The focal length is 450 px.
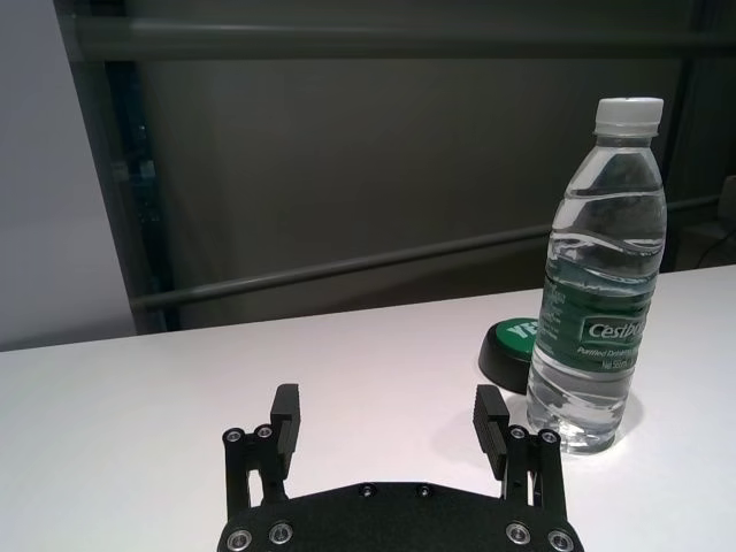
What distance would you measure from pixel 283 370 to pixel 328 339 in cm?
6.8

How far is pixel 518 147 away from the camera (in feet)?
3.495

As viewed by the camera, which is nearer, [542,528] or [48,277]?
[542,528]

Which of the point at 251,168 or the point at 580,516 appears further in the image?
the point at 251,168

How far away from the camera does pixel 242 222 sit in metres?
0.905

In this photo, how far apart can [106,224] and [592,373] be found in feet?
1.571

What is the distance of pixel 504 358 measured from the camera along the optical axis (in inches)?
15.13

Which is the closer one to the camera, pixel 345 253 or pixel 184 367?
pixel 184 367

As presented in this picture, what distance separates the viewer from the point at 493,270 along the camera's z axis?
3.946 feet

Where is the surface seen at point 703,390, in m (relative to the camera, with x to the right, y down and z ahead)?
(0.291, 0.099, 0.383)

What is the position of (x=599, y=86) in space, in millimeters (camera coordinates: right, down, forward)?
(575, -461, 1091)

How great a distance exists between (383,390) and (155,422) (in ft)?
0.629

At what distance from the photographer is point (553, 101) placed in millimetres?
1056

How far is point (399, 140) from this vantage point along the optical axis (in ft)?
3.119

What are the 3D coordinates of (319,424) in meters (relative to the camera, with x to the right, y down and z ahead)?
(-0.036, 0.119, 0.359)

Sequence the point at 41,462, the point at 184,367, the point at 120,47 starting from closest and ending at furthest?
the point at 41,462 → the point at 184,367 → the point at 120,47

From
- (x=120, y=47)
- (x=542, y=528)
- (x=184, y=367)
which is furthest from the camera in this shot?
(x=120, y=47)

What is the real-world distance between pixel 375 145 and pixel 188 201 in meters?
0.390

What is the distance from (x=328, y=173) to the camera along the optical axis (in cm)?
92.3

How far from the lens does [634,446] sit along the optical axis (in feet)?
1.062

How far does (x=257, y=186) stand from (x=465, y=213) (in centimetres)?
49.4

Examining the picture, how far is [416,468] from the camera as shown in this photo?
1.029ft

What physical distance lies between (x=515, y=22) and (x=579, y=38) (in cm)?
14.6
